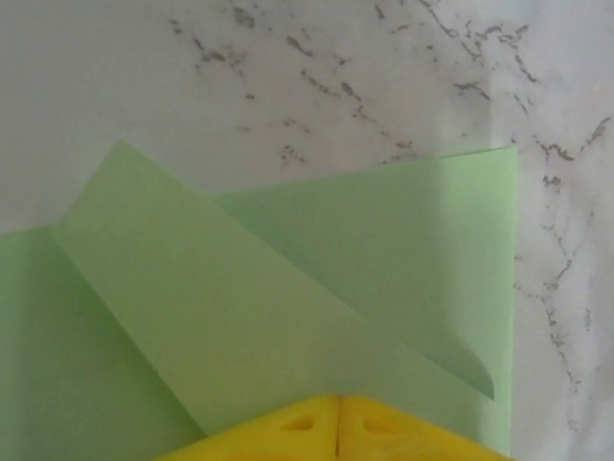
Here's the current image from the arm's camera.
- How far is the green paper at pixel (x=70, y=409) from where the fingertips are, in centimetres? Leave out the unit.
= 4.5
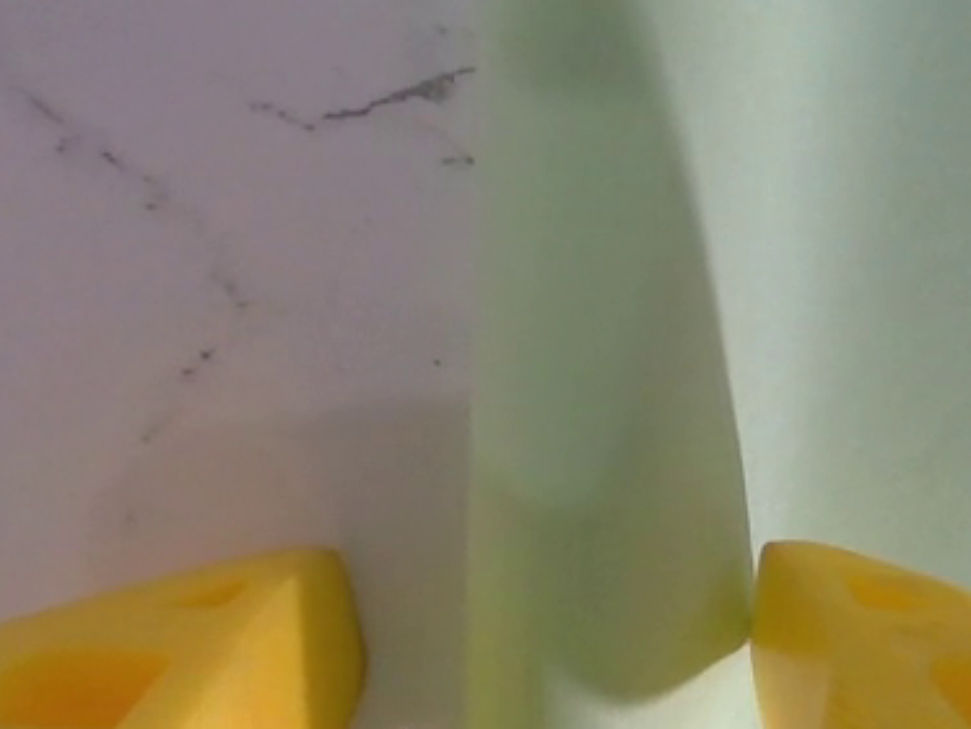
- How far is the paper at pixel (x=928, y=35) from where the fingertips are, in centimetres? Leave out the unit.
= 6.1
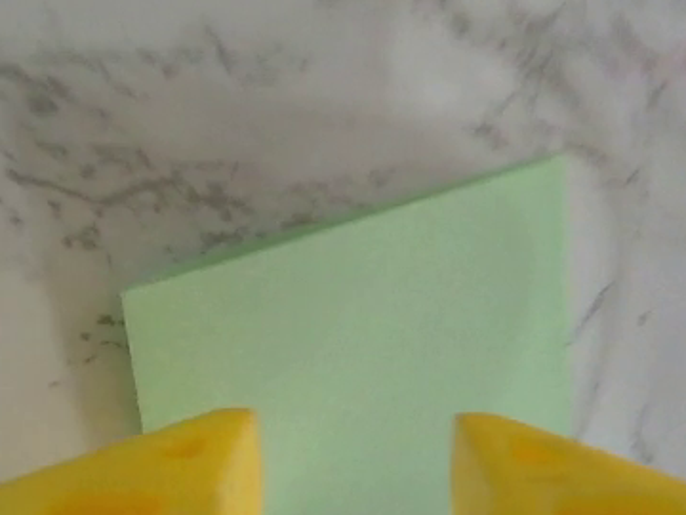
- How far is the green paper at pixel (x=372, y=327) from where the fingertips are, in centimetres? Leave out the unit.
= 3.2
